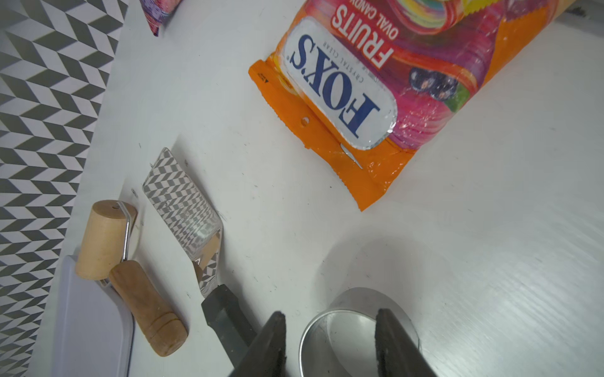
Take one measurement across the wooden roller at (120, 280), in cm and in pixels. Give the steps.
Physical span ≈ 16.7 cm
Endpoints: (88, 220), (160, 355)
Apparent span = √((160 − 88)² + (355 − 220)²) = 153 px
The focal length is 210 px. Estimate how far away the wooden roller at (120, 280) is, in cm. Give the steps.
Depth = focal length × physical span ÷ apparent span = 210 × 16.7 ÷ 153 = 22.9 cm
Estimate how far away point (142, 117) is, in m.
0.269
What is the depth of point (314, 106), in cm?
13.3
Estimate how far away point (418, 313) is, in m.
0.129
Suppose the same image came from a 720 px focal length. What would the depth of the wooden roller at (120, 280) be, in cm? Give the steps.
Depth = focal length × physical span ÷ apparent span = 720 × 16.7 ÷ 153 = 78.6 cm
